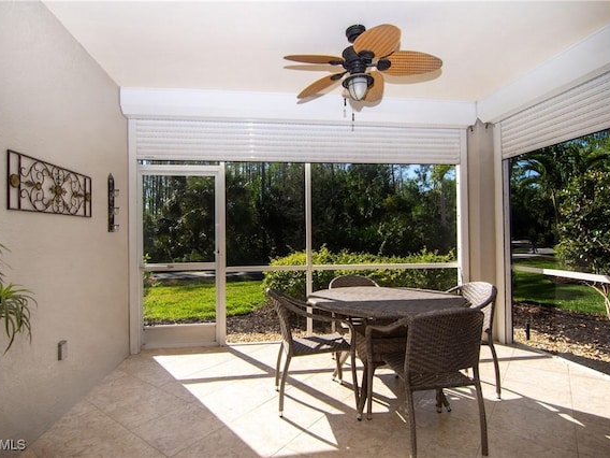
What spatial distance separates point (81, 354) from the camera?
2.66m

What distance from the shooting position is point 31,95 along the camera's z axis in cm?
213

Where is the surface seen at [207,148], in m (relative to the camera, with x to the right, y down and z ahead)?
(-1.04, -0.86, 3.79)

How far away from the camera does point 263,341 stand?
4106 millimetres

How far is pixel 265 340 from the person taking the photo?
412cm

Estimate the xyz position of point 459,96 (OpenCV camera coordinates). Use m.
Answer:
(1.68, -1.45, 3.93)

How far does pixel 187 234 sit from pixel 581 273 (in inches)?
150

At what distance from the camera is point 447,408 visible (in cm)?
253

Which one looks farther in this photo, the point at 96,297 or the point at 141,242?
the point at 141,242

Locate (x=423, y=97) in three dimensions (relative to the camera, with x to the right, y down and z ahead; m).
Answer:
(1.31, -1.45, 3.96)

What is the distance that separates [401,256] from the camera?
4323 mm

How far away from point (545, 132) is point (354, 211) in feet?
6.53

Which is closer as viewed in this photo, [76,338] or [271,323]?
[76,338]

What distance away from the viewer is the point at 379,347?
257 centimetres

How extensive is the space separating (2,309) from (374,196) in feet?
11.8

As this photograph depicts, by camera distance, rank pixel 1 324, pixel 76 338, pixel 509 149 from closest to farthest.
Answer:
1. pixel 1 324
2. pixel 76 338
3. pixel 509 149

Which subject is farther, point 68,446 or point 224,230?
point 224,230

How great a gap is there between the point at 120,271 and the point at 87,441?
165 centimetres

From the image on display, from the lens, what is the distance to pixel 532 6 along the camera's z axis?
7.81 feet

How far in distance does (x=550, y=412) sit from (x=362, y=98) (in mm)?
2523

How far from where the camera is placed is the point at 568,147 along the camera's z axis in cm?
333

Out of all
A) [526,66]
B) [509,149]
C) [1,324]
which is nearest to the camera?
[1,324]

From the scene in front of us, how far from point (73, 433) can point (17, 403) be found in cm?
43
